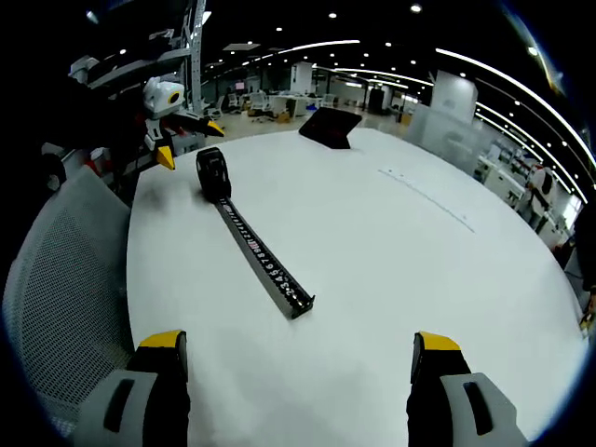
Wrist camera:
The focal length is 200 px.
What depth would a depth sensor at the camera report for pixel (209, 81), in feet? 12.2 ft.
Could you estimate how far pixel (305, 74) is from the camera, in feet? 13.6 ft.
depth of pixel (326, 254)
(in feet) 0.8 ft.
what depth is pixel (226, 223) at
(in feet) 0.9 ft.
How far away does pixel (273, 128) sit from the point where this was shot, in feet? 10.9 ft.
